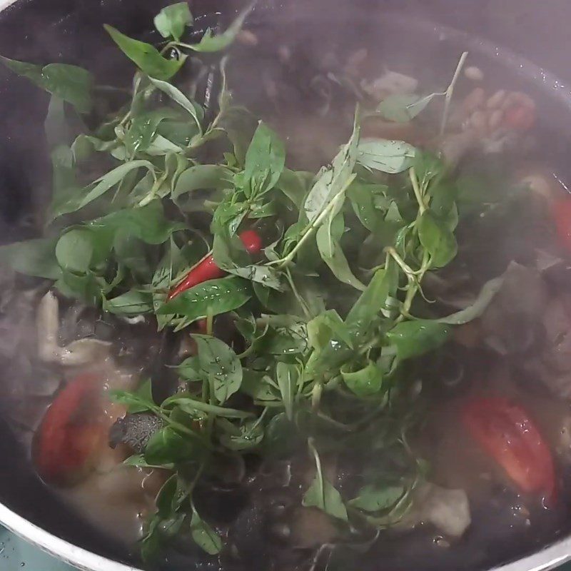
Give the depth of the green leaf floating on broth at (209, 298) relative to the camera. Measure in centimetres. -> about 44.4 centimetres
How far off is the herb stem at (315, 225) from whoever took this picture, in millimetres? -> about 444 millimetres
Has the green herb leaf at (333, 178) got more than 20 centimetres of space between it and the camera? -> yes
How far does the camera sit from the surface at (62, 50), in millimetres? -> about 609 millimetres
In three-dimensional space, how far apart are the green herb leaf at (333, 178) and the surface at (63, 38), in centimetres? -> about 24.2 centimetres
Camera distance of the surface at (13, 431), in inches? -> about 20.5 inches
